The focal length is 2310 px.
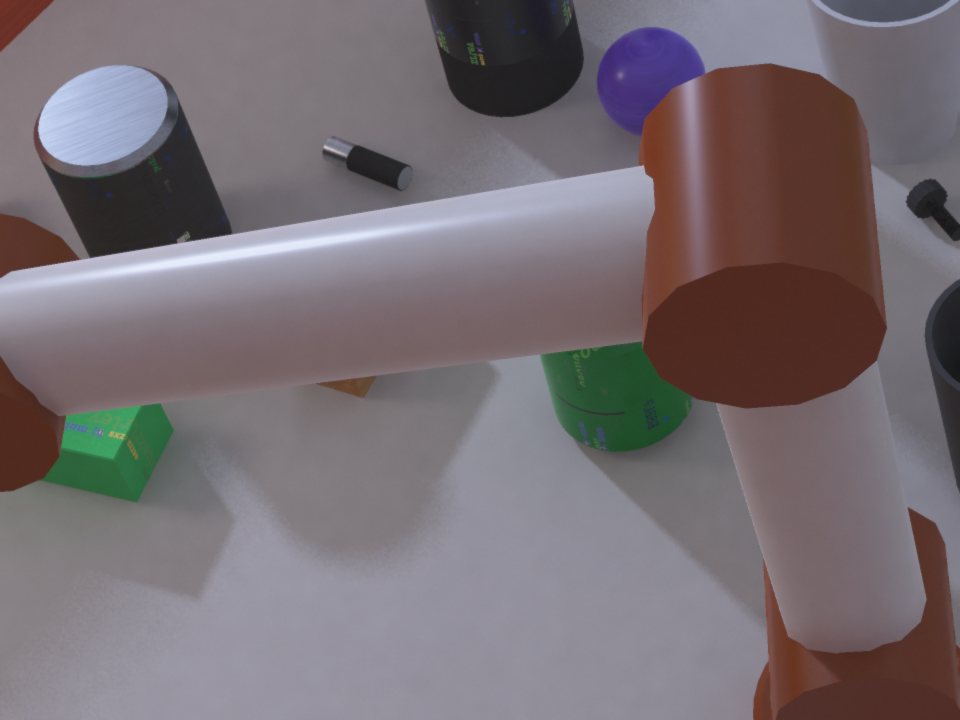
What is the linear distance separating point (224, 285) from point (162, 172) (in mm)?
368

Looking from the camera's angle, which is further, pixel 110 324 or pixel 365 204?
pixel 365 204

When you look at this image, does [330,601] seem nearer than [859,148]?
No

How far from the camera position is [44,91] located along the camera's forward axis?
4.317 feet

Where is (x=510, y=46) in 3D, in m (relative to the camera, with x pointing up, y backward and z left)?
(0.162, -1.196, -0.016)

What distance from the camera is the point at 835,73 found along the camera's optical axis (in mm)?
1129

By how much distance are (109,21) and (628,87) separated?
0.341 m

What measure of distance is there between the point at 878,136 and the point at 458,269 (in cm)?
47.2

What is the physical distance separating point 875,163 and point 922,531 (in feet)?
1.035

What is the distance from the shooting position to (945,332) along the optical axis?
992 millimetres

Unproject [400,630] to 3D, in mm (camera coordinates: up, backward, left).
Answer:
(-124, -1061, 36)

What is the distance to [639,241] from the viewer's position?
0.706 metres

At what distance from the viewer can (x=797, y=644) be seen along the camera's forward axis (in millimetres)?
883

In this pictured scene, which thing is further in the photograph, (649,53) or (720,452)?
(649,53)

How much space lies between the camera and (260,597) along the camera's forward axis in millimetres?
1086

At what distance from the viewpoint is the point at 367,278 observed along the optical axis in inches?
29.60

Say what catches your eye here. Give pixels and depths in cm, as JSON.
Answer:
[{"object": "battery", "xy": [367, 163], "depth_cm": 122.0}, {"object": "can", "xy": [127, 162], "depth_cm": 111.9}]

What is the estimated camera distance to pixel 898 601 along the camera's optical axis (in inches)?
33.59
